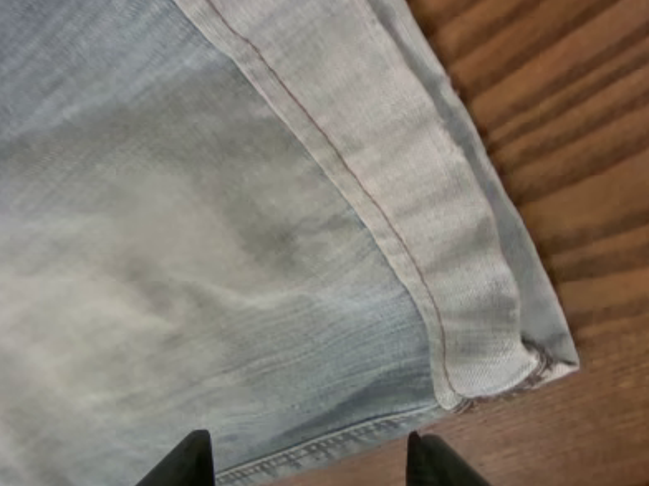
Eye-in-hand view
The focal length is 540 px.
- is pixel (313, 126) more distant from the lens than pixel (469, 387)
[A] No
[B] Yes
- A
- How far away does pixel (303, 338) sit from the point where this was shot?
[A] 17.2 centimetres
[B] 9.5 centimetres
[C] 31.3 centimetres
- A
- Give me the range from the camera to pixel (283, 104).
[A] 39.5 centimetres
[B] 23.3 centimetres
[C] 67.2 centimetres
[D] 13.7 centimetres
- D
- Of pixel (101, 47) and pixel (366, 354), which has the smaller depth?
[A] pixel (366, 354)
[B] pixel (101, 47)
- B
